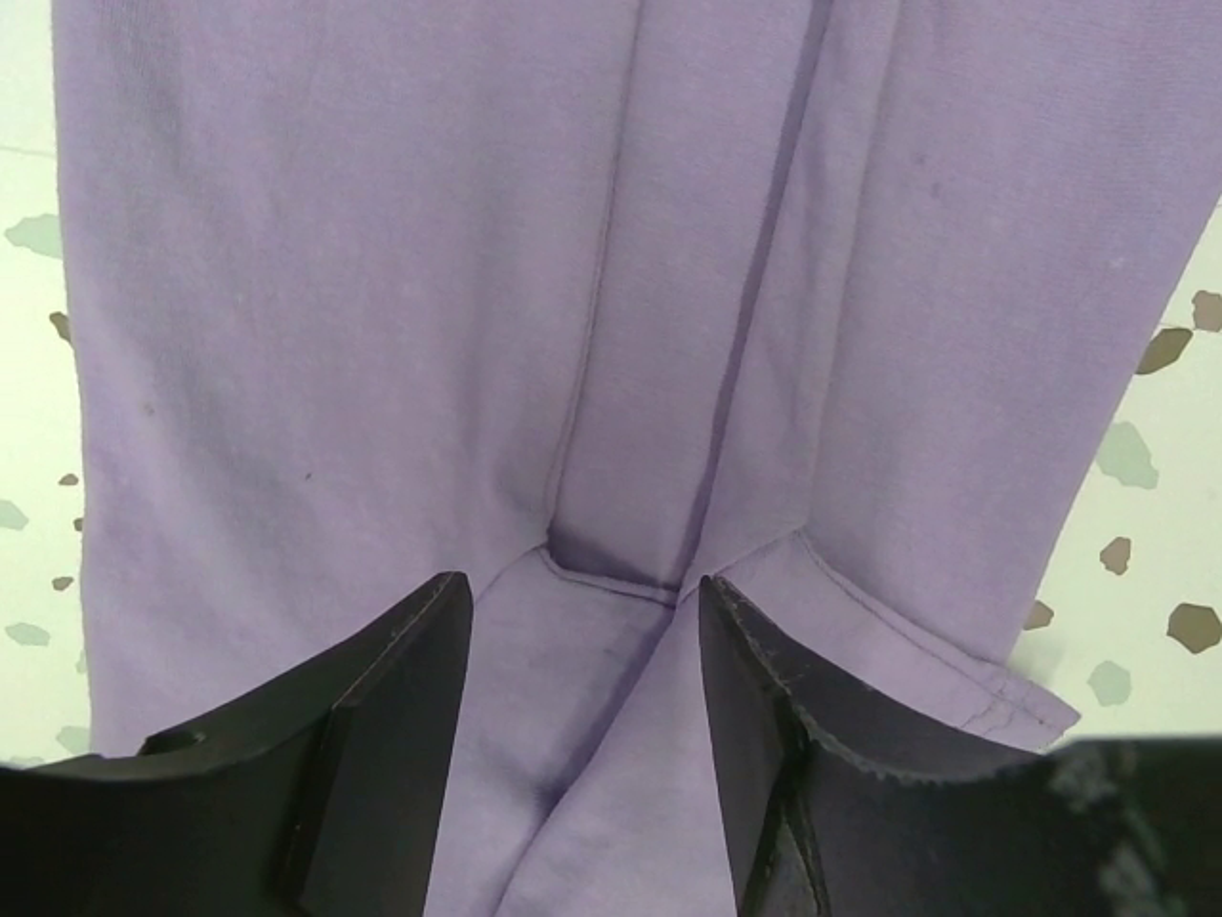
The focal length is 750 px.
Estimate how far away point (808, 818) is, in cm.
6.6
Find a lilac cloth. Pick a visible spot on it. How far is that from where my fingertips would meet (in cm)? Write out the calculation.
Where the fingertips would meet: at (582, 587), depth ≈ 14.8 cm
Lilac cloth: at (583, 304), depth ≈ 16.6 cm
Forward = object depth - fingertip depth = 16.6 - 14.8 = 1.8 cm
Right of the fingertips ≈ -0.1 cm
Down from the fingertips ≈ -6.0 cm
Straight-line distance = √(forward² + right² + down²) = √(1.8² + (-0.1)² + (-6.0)²) = 6.3 cm
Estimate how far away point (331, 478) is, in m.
0.183
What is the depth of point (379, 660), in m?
0.096
